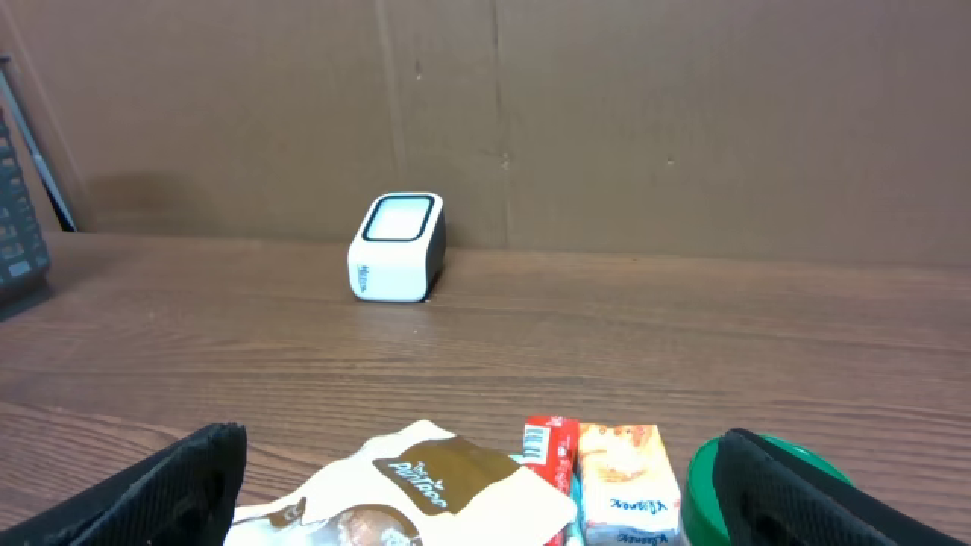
In reality, the red packet is 2.9 centimeters wide.
The vector from the red packet @ <551, 433> to the beige snack pouch @ <427, 490> has a length of 8.4 centimeters.
